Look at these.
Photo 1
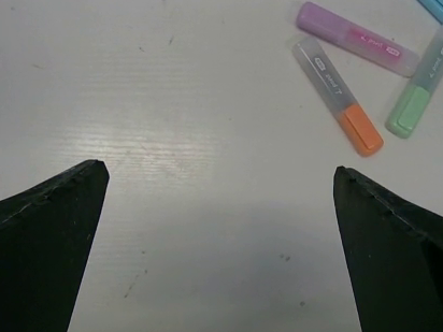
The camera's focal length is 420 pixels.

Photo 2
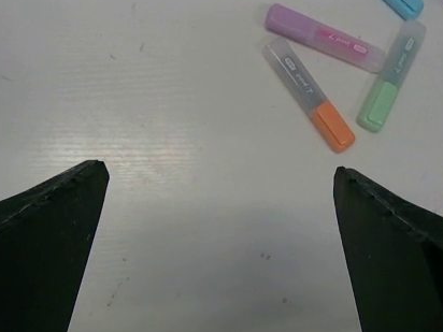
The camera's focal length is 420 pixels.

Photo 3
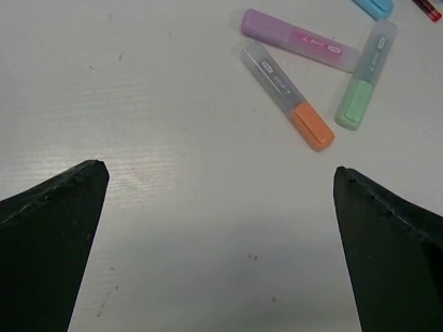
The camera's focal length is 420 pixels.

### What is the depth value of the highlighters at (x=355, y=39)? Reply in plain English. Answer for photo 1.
The highlighters at (x=355, y=39) is at a depth of 37.3 centimeters.

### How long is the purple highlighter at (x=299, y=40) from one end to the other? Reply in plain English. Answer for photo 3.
The span of the purple highlighter at (x=299, y=40) along its longest direction is 11.7 centimeters.

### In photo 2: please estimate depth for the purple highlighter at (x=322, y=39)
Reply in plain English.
The purple highlighter at (x=322, y=39) is at a depth of 38.2 centimeters.

